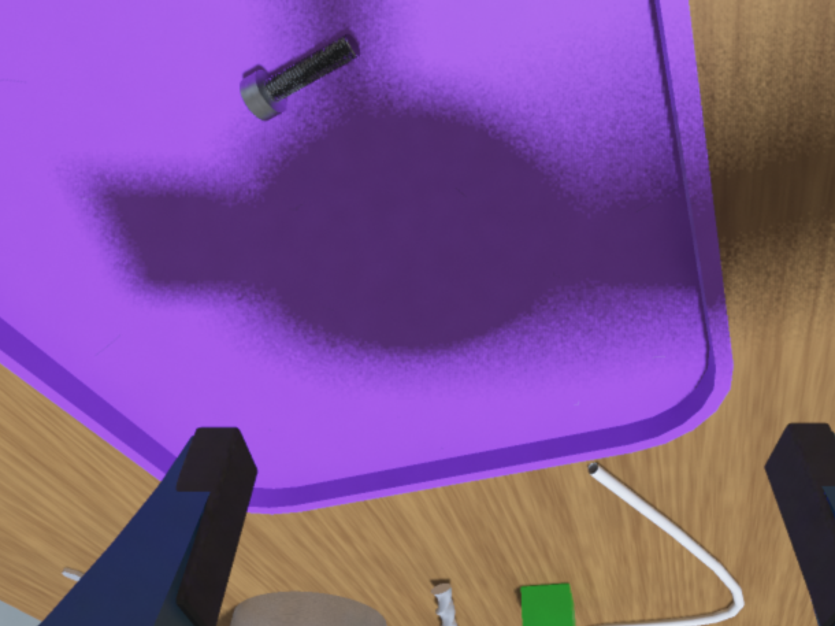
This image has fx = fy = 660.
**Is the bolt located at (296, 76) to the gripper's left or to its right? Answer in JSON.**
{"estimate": "left"}

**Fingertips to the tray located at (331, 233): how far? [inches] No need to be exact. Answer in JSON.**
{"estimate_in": 3}

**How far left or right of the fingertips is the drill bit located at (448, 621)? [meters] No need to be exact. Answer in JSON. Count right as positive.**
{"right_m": -0.03}

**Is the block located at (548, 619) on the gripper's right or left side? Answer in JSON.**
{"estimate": "right"}

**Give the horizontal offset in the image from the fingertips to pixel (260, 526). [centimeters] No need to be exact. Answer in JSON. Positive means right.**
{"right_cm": -11}

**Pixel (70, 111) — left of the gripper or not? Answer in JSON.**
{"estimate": true}

